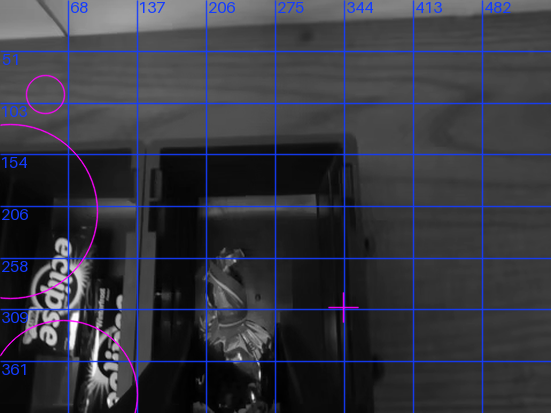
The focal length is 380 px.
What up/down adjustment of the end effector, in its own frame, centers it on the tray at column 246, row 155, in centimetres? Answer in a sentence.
For the arm to point straight at the tray at column 246, row 155, its up/down shift in the gripper's own frame is 0.7 cm up.
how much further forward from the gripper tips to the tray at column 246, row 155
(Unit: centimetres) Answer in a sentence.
Along the gripper's pointing direction, the tray at column 246, row 155 lies ahead of the fingertips by 11.0 cm.
